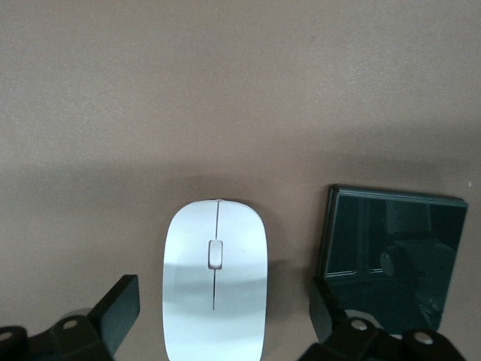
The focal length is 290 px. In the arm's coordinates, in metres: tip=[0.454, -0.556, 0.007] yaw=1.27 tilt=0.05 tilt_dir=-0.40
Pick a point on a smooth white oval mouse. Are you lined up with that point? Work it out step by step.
Smooth white oval mouse: at (216, 280)
Spot straight below the gripper: (224, 293)
Offset right in the image: about -0.003 m
Offset up in the image: about 0.014 m
Image right, in the arm's axes = (cos(yaw), sin(yaw)) = (cos(1.27), sin(1.27)) = (0.296, 0.955)
Image up, in the arm's axes = (-sin(yaw), cos(yaw)) = (-0.955, 0.296)
Move = offset right * image right + offset up * image up = -0.003 * (0.296, 0.955) + 0.014 * (-0.955, 0.296) = (-0.014, 0.001) m
Target = tip + move = (0.454, -0.556) + (-0.014, 0.001) = (0.440, -0.555) m
Distance to move = sqrt((-0.014)^2 + 0.001^2) = 0.014 m
Lined up (within 0.02 m)? 0.014 < 0.02, so yes
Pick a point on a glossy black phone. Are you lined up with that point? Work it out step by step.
Glossy black phone: at (391, 244)
Spot straight below the gripper: (224, 293)
Offset right in the image: about 0.092 m
Offset up in the image: about 0.028 m
Image right, in the arm's axes = (cos(yaw), sin(yaw)) = (cos(1.27), sin(1.27)) = (0.296, 0.955)
Image up, in the arm's axes = (-sin(yaw), cos(yaw)) = (-0.955, 0.296)
Move = offset right * image right + offset up * image up = 0.092 * (0.296, 0.955) + 0.028 * (-0.955, 0.296) = (0.000, 0.096) m
Target = tip + move = (0.454, -0.556) + (0.000, 0.096) = (0.454, -0.460) m
Distance to move = sqrt(0.000^2 + 0.096^2) = 0.096 m
Lined up (within 0.02 m)? 0.096 >= 0.02, so no
